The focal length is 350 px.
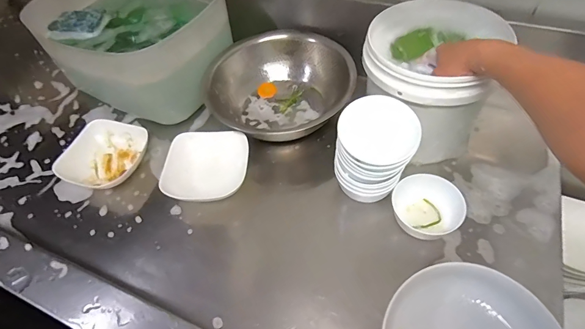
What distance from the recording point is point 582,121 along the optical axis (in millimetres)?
299

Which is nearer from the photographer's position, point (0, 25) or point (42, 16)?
point (42, 16)

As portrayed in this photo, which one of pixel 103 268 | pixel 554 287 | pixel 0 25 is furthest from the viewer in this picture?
pixel 0 25

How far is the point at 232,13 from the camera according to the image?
763mm

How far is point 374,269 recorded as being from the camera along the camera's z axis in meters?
0.570

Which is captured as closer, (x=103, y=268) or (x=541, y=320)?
(x=541, y=320)

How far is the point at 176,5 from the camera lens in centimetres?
78.9

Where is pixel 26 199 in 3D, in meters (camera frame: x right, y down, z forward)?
(-0.500, 0.066, 0.654)

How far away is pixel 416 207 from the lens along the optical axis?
577 millimetres

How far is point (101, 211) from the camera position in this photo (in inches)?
24.82

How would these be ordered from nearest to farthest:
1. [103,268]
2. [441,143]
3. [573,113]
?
1. [573,113]
2. [103,268]
3. [441,143]

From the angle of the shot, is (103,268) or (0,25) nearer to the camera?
(103,268)

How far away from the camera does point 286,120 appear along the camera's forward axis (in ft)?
2.386

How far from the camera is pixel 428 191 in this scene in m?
0.571

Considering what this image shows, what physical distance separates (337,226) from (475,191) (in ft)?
0.797

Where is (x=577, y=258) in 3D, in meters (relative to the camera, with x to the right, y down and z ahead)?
(0.536, 0.176, 0.653)

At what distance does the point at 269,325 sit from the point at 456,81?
0.433 meters

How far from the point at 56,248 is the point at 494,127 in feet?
2.875

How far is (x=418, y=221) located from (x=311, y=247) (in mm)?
184

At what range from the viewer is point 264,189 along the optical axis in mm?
666

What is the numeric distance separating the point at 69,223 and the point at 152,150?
194mm

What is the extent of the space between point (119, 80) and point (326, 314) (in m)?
0.567

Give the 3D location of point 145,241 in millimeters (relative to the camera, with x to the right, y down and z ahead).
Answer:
(-252, 132, 593)
